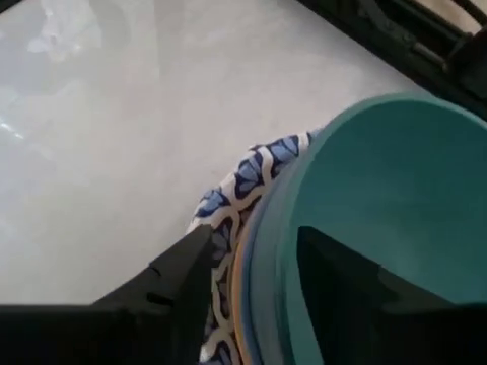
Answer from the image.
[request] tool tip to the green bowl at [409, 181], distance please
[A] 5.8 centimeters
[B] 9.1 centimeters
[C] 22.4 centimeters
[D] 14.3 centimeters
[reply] B
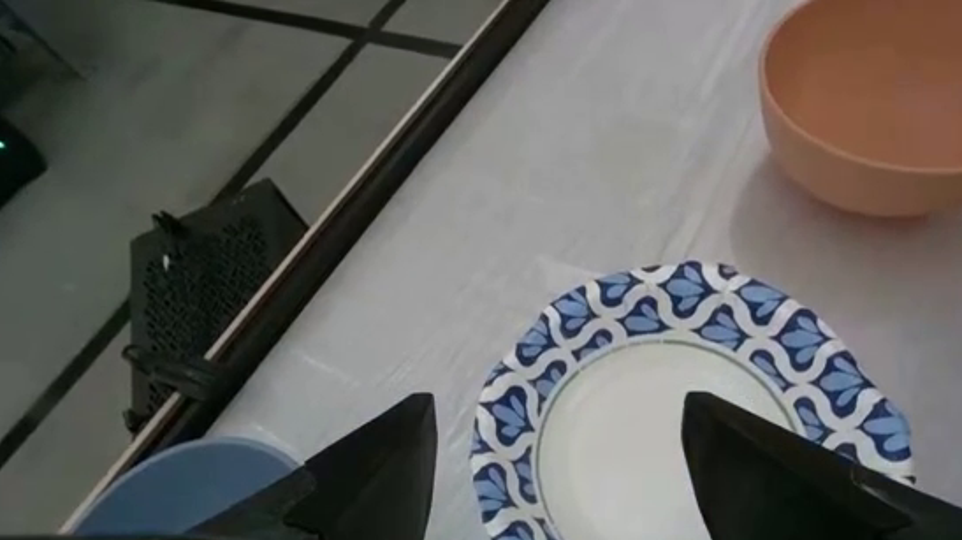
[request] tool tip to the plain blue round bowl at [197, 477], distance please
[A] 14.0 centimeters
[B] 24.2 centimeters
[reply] B
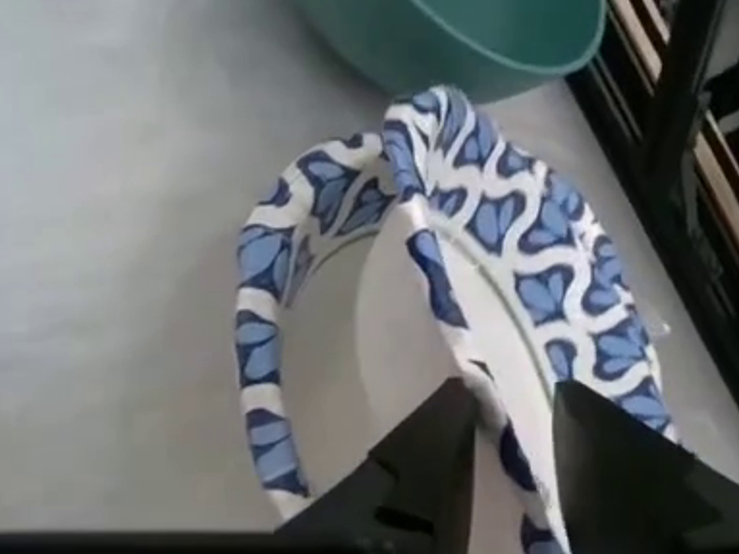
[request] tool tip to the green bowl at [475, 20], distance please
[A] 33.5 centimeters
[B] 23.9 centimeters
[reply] B
